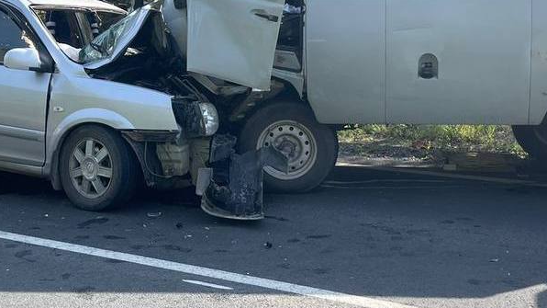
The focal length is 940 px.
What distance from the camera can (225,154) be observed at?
25.5ft

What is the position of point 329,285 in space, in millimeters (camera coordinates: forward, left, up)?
(5922, -347, -823)

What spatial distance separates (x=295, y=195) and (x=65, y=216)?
2.11 meters

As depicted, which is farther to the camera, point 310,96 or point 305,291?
point 310,96

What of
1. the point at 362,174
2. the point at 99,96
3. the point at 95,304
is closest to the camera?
the point at 95,304

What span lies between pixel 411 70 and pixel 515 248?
2.15 m

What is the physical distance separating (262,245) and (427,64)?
98.3 inches

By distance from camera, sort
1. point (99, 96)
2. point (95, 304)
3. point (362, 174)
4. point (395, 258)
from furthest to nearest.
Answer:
point (362, 174) → point (99, 96) → point (395, 258) → point (95, 304)

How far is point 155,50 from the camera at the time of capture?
27.6 feet

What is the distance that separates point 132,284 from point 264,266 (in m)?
0.94

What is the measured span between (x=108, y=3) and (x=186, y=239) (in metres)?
4.28

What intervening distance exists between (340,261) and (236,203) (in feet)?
4.30

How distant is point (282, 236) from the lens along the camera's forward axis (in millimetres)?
7110

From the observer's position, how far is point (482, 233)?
23.7ft

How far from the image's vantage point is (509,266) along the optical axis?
6376 millimetres

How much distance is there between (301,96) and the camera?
28.2ft

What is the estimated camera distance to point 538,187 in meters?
9.00

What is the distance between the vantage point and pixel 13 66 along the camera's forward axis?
784 centimetres

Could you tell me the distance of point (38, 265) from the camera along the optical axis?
248 inches

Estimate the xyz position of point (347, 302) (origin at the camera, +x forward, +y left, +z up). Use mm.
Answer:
(5601, -436, -875)

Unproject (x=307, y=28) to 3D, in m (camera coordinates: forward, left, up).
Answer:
(8.36, -0.31, 1.12)

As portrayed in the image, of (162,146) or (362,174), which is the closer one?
(162,146)
